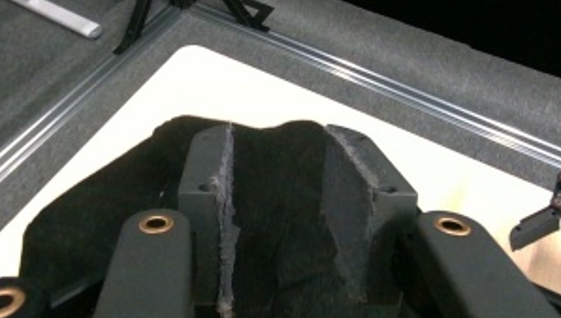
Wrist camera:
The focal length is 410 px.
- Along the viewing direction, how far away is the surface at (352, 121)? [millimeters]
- 499 mm
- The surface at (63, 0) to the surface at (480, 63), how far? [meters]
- 1.677 m
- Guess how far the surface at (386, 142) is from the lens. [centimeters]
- 48.7 cm
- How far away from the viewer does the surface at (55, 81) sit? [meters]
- 1.336 m
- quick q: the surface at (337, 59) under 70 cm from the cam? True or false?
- False
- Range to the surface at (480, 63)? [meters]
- 1.560 m
